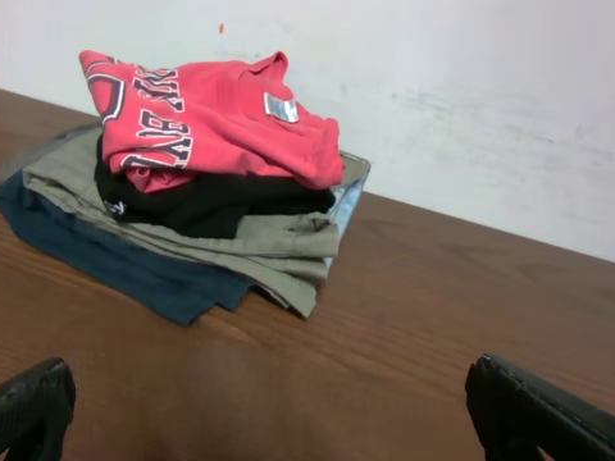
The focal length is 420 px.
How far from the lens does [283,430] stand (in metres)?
0.265

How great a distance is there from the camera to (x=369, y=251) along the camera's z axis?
482 millimetres

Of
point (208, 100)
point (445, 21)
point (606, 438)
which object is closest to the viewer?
point (606, 438)

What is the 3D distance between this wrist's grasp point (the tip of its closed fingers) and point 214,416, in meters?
0.191

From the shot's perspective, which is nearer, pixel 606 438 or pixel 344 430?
pixel 606 438

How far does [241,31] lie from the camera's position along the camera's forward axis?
526 millimetres

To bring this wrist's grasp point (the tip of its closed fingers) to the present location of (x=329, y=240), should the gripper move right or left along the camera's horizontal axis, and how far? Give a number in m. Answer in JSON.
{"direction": "right", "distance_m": 0.027}

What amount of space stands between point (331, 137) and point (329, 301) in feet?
0.506

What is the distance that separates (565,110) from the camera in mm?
538

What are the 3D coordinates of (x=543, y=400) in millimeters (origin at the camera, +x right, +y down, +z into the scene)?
(42, 30, 77)

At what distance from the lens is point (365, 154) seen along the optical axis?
59.0 cm

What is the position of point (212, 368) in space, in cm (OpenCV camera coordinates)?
(-6.8, 9.7, 28.9)

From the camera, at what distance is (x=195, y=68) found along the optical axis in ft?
1.331

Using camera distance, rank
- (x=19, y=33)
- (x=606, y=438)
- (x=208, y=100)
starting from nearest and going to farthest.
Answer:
(x=606, y=438) < (x=208, y=100) < (x=19, y=33)

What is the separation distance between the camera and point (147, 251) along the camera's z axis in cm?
34.3

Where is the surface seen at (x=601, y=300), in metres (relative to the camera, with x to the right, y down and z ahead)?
(0.357, 0.085, 0.534)

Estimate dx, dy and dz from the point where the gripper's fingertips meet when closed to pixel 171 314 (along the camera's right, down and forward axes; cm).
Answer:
(-9.6, 3.1, 21.7)

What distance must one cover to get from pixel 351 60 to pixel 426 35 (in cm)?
9.1

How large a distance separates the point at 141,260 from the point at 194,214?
60 mm

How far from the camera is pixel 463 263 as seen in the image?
0.517 metres

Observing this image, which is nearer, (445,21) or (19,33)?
(445,21)

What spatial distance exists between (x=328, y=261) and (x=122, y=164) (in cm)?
18.4

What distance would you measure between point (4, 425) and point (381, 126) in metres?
0.552

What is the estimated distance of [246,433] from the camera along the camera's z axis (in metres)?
0.256

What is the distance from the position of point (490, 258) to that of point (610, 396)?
201mm

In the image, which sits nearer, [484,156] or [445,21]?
[445,21]

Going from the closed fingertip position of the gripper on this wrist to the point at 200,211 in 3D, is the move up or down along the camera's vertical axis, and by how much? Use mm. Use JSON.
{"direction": "up", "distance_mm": 49}
